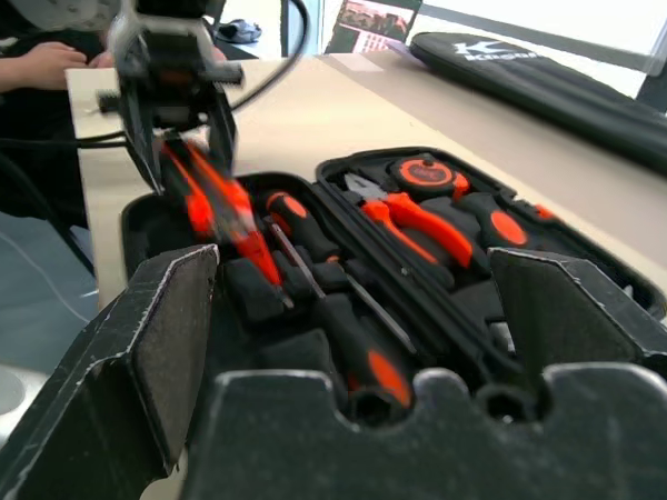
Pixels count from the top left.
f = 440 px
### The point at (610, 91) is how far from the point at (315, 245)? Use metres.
About 0.520 m apart.

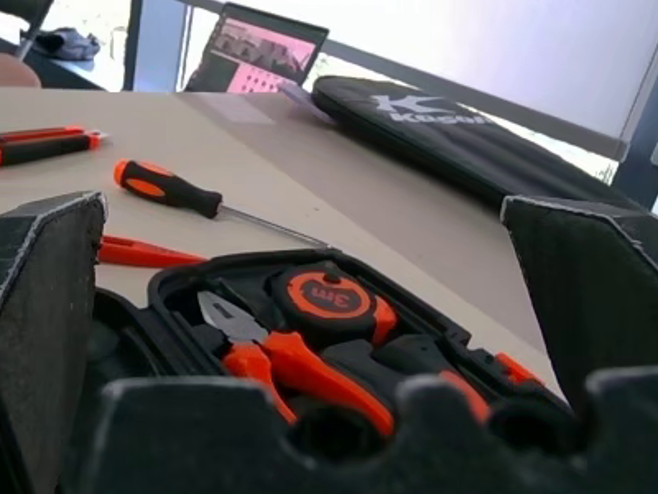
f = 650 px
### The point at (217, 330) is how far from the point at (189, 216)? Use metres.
About 0.173 m apart.

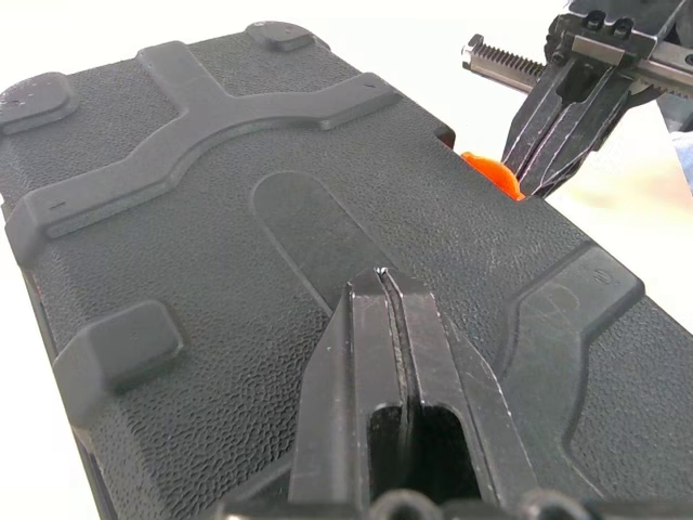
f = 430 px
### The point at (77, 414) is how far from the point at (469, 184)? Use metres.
About 0.127 m apart.

